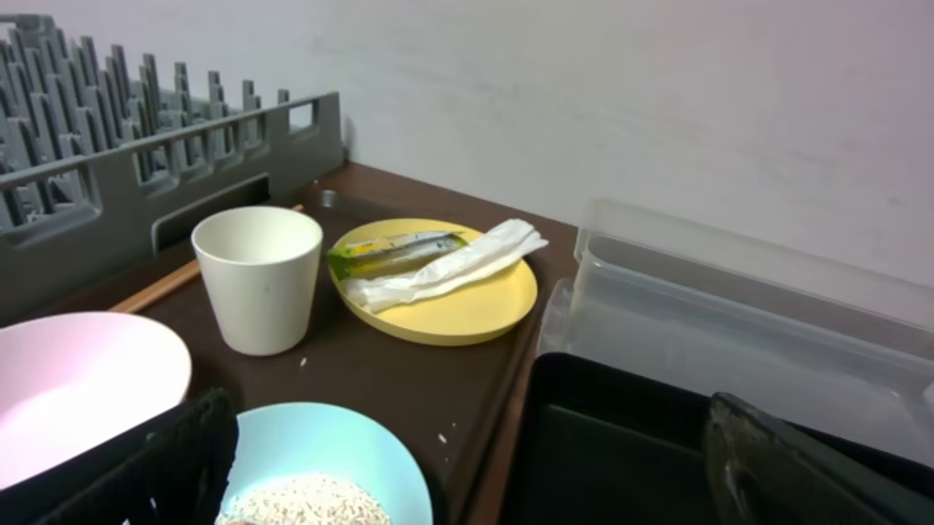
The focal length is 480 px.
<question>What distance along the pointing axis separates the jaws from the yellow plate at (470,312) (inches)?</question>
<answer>About 11 inches, forward only.</answer>
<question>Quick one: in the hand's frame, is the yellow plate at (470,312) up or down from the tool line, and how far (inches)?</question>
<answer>Move 5 inches down.</answer>
